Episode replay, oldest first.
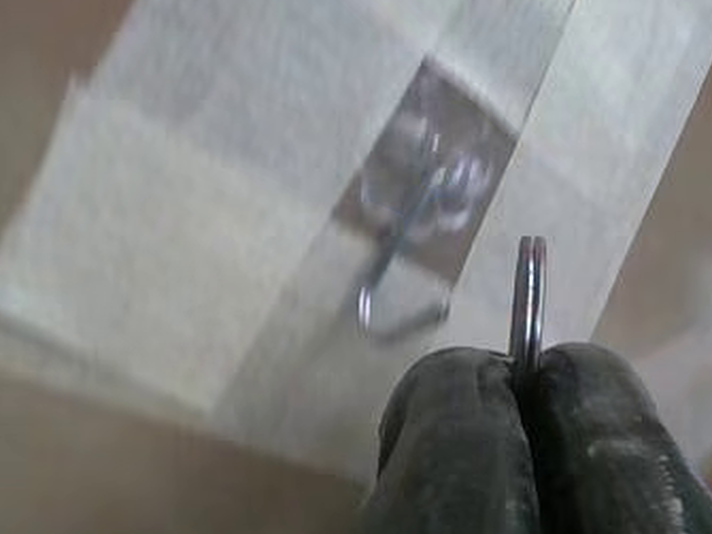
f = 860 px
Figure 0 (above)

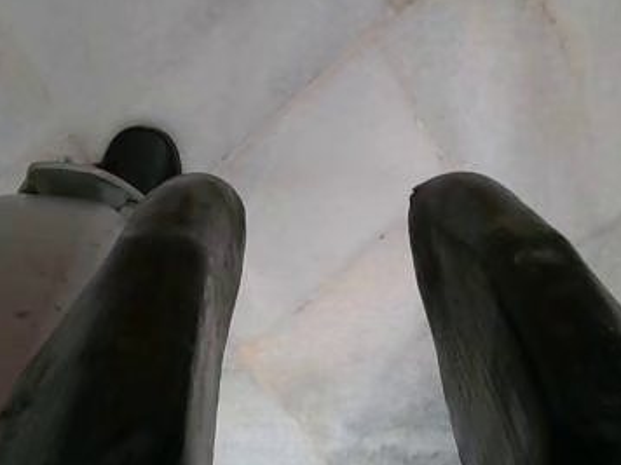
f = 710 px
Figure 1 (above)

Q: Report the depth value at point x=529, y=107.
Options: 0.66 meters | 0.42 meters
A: 0.66 meters
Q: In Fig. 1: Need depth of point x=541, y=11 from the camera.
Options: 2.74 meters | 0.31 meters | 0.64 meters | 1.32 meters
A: 0.64 meters
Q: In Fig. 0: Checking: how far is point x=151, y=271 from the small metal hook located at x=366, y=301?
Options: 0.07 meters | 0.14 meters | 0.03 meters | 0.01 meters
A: 0.03 meters
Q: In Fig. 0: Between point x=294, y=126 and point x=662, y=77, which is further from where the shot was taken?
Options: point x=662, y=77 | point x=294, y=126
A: point x=662, y=77
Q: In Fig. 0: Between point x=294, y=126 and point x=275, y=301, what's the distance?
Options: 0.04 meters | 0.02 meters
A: 0.02 meters
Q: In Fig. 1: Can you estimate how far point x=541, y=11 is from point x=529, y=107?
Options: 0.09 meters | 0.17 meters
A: 0.09 meters
